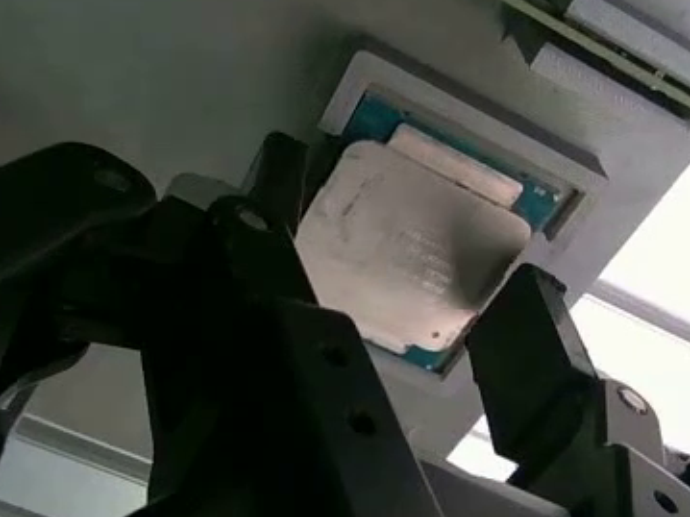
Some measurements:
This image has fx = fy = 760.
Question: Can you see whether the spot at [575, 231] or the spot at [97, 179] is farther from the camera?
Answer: The spot at [575, 231]

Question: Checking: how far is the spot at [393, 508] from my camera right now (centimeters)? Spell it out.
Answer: Seven centimetres

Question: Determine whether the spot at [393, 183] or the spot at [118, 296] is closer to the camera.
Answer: The spot at [118, 296]

